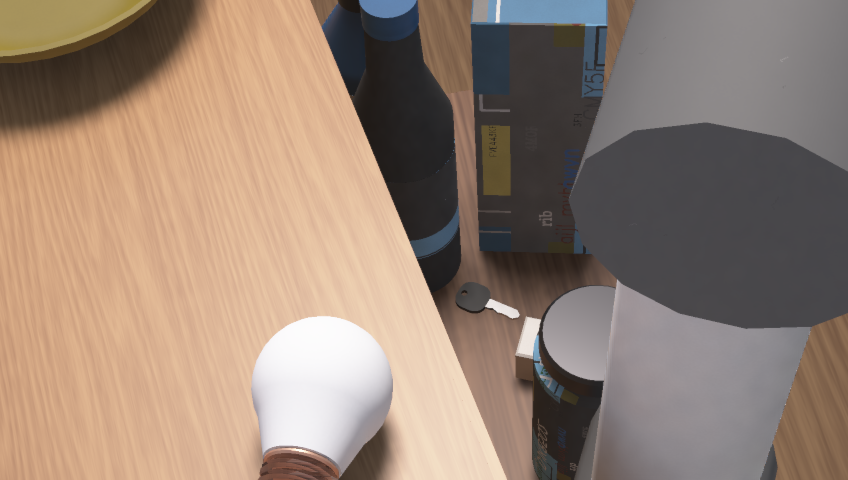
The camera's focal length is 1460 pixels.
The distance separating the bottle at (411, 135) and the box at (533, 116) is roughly seven centimetres.
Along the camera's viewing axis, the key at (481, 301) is ninety-one centimetres out.
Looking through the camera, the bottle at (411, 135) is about eighty centimetres away.
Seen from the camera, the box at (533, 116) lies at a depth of eighty-two centimetres.
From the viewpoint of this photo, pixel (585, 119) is eighty-two centimetres away.
